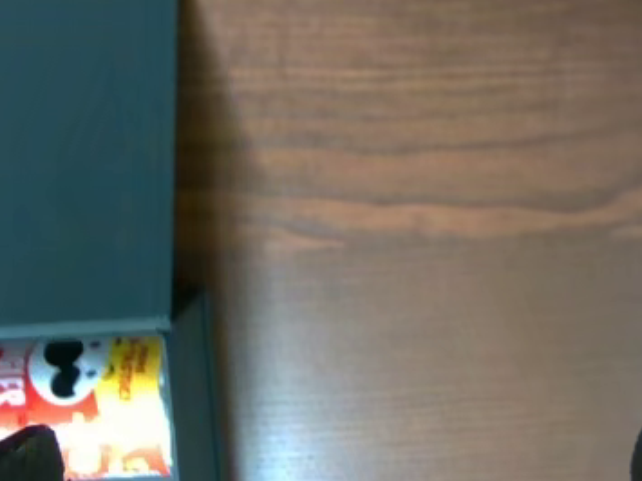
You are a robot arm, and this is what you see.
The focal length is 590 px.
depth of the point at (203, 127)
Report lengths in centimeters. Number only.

29.2

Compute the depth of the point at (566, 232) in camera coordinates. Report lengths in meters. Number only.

0.304

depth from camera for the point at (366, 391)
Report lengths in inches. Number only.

12.2

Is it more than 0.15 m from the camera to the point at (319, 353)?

Yes.

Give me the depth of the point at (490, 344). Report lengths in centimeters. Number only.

30.9

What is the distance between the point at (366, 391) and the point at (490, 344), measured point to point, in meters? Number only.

0.071

